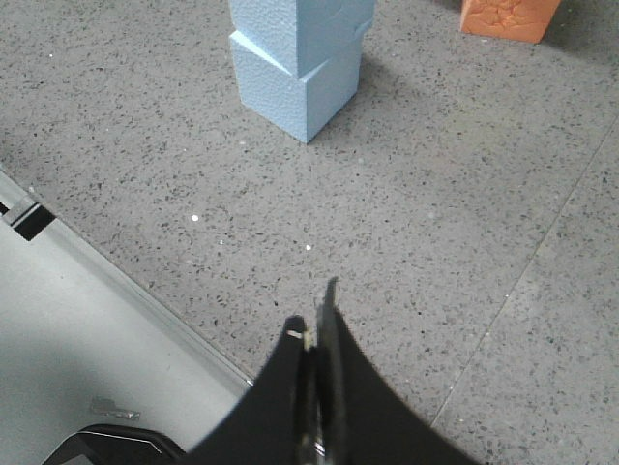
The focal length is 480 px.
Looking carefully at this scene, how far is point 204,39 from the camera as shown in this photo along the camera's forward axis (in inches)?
14.45

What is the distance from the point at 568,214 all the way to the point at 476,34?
0.523ft

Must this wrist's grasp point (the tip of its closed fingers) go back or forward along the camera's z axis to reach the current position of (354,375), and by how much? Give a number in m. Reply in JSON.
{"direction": "back", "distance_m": 0.032}

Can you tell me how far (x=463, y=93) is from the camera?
1.124 feet

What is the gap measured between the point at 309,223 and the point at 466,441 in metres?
0.14

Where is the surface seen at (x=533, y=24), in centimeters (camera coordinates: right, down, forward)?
(16.6, -14.3, 35.1)

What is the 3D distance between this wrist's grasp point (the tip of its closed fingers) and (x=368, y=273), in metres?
0.17

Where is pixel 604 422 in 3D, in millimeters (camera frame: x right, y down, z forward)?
(151, 102, 243)

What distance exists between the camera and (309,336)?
100 millimetres

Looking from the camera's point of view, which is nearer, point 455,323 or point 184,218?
point 455,323

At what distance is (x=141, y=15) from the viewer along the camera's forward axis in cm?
37.8

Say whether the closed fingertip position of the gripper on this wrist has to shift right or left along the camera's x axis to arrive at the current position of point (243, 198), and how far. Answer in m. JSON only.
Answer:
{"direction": "left", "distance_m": 0.043}

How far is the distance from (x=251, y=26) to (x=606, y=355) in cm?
26.5

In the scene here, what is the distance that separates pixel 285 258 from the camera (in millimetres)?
284

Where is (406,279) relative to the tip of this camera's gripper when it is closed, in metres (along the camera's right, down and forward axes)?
(0.056, 0.002, 0.161)

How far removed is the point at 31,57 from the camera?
35.7 centimetres

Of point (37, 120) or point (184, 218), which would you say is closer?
point (184, 218)

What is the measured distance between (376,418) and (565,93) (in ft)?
1.13

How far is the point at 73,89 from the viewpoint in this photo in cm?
34.3

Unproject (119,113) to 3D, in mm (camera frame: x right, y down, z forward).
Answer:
(-130, -75, 333)

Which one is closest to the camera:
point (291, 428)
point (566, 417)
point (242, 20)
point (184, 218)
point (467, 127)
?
point (291, 428)

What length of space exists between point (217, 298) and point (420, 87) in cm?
20.7

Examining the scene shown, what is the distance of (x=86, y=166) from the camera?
0.31 m

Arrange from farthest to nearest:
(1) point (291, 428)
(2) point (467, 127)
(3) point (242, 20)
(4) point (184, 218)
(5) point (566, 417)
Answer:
(2) point (467, 127), (4) point (184, 218), (3) point (242, 20), (5) point (566, 417), (1) point (291, 428)

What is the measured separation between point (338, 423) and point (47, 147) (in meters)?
0.32

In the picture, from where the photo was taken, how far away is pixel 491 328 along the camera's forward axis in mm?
265

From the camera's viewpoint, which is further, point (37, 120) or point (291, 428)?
point (37, 120)
